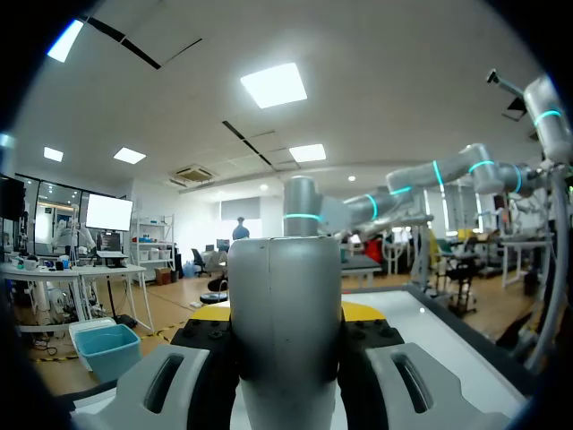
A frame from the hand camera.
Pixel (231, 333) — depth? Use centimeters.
7.5 centimeters
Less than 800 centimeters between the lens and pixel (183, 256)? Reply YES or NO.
YES
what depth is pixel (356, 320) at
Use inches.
3.0 inches
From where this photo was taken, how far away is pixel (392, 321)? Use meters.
0.428 meters
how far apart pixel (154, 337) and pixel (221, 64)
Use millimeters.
2826 millimeters
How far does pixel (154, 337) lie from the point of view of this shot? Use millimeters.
1304 millimeters
